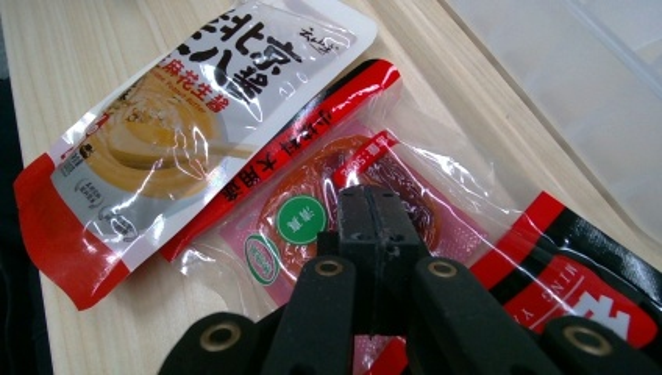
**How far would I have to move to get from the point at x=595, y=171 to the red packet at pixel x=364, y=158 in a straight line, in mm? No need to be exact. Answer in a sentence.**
It's about 86 mm.

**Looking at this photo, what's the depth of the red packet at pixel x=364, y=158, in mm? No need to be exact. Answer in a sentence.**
I'd say 118 mm.

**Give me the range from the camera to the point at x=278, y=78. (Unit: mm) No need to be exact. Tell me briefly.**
Estimated at 145 mm.

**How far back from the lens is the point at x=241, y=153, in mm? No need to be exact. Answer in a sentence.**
That's 136 mm.

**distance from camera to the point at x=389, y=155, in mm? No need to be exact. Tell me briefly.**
119 mm or so.

